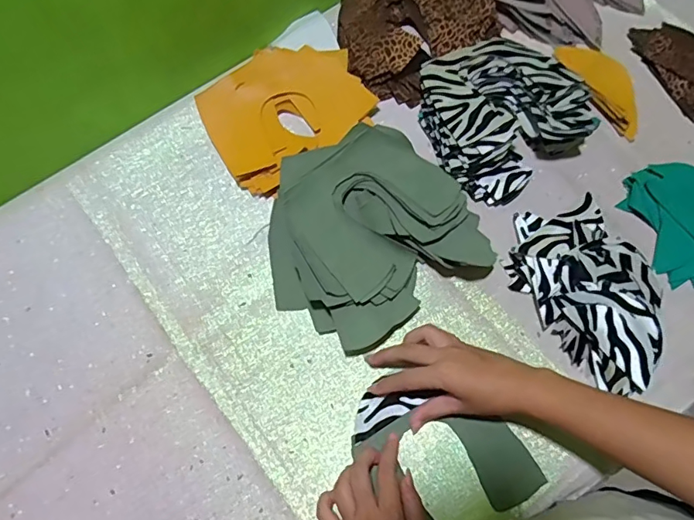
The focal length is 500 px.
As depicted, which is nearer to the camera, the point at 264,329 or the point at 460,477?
the point at 460,477

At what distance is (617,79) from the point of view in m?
0.586

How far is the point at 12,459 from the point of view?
48.6 cm

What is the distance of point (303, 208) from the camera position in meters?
0.495

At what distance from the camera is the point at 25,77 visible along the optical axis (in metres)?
0.534

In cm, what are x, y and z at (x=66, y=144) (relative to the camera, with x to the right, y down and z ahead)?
(-31.6, -13.0, 59.2)

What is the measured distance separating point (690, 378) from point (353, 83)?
0.482m

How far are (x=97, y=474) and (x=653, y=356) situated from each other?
527mm

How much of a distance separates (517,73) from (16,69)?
0.519 metres

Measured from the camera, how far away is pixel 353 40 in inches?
24.25

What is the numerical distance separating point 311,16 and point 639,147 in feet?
1.398

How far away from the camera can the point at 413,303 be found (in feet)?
1.637

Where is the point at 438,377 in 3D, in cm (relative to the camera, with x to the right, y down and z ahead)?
(8.1, 10.4, 43.3)

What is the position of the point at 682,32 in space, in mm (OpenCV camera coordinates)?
(407, -274, 589)

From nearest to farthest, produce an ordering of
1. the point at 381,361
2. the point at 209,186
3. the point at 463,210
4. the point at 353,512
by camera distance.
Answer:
the point at 353,512 → the point at 381,361 → the point at 463,210 → the point at 209,186

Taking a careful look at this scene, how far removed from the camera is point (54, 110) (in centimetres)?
56.6

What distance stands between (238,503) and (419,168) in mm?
374

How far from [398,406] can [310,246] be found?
6.95 inches

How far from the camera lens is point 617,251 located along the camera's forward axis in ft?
1.512

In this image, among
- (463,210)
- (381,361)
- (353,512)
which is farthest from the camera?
(463,210)

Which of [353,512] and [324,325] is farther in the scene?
[324,325]

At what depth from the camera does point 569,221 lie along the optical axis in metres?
0.505

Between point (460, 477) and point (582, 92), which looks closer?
point (460, 477)
